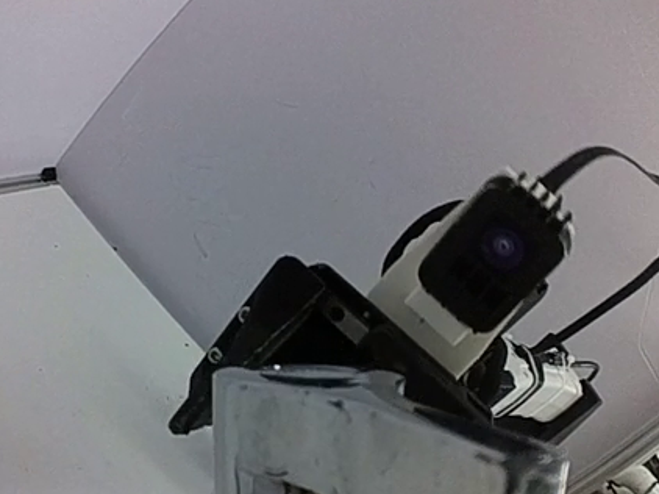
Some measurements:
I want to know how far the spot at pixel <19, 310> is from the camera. 592mm
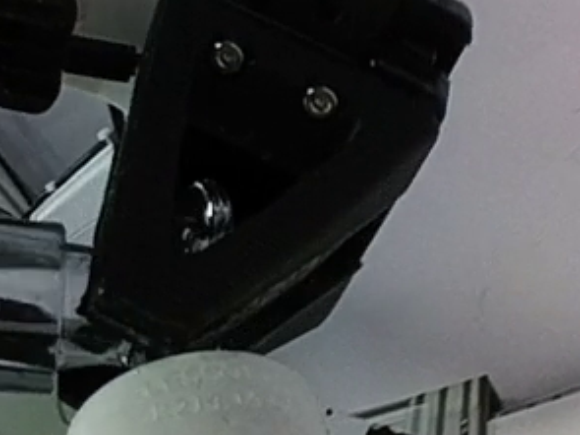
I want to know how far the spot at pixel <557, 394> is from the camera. 656mm
